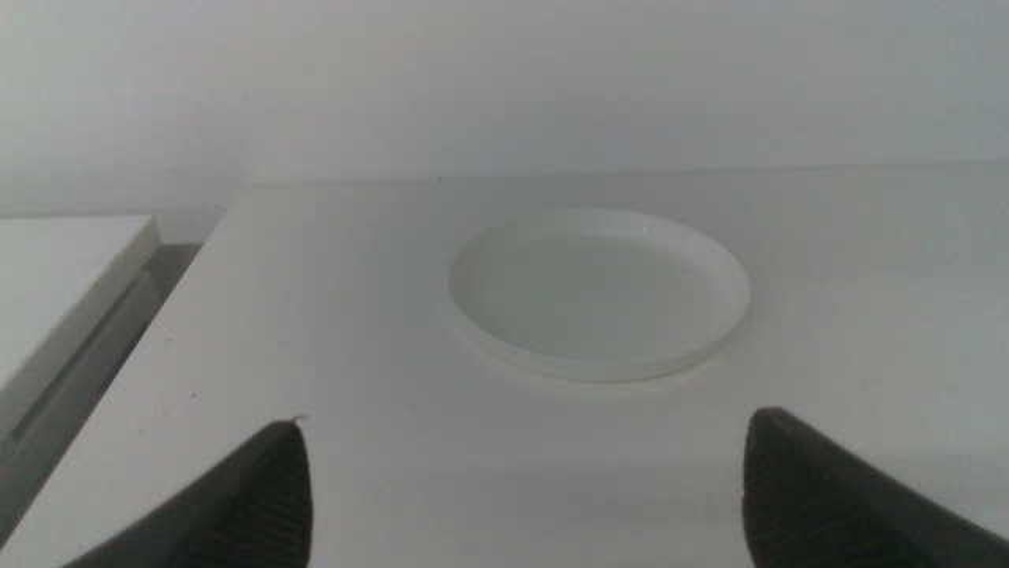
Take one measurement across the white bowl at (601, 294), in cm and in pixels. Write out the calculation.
Real size ≈ 17.9 cm
Opposite edges: (451, 295), (748, 295)
Size in the image = 748 - 451 = 297 px
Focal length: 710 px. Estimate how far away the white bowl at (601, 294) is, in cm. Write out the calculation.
Distance = focal length · real size / size in the image = 710 · 17.9 / 297 = 42.8 cm
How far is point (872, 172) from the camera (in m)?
0.620
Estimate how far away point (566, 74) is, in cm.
58.4
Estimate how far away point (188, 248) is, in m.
0.599
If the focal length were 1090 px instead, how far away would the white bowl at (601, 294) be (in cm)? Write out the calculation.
Distance = focal length · real size / size in the image = 1090 · 17.9 / 297 = 65.7 cm
